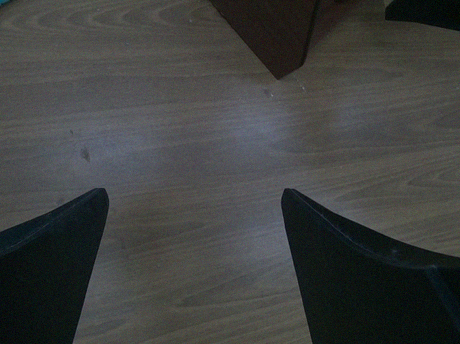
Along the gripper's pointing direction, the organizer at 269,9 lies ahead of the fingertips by 184mm.
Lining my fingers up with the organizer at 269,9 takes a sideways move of 59mm to the right.
